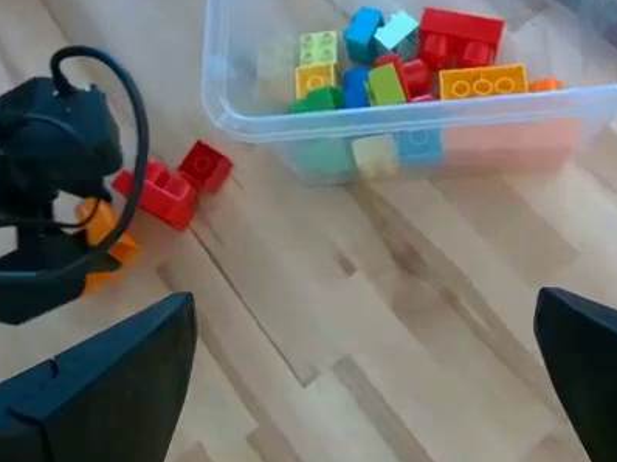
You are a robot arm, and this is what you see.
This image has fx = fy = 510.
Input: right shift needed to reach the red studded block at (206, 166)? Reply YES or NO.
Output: NO
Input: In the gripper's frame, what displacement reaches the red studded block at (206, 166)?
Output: 0.113 m to the left, 0.037 m down, 0.312 m forward
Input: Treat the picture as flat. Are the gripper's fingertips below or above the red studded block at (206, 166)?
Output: below
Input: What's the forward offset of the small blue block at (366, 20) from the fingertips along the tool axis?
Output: 0.342 m
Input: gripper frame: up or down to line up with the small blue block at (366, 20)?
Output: up
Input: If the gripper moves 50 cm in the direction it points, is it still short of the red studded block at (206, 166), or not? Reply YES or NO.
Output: NO
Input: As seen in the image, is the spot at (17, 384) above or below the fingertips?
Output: below
